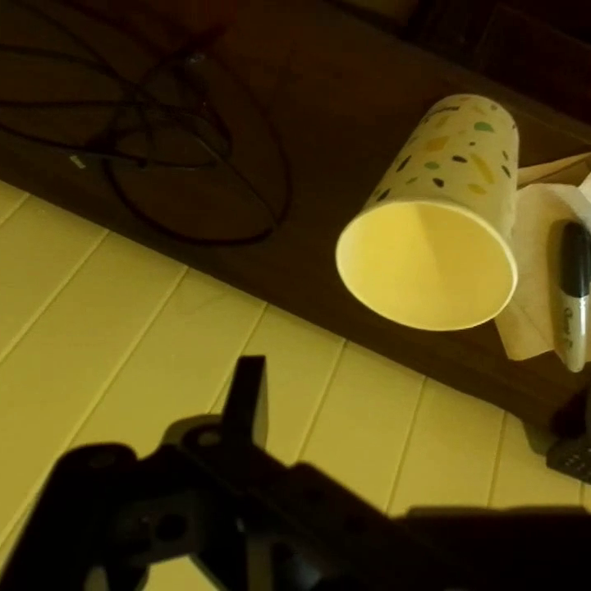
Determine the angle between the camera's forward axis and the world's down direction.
roughly 54 deg
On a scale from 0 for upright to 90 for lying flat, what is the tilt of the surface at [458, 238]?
roughly 52 deg
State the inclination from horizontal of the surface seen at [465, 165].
roughly 84 deg
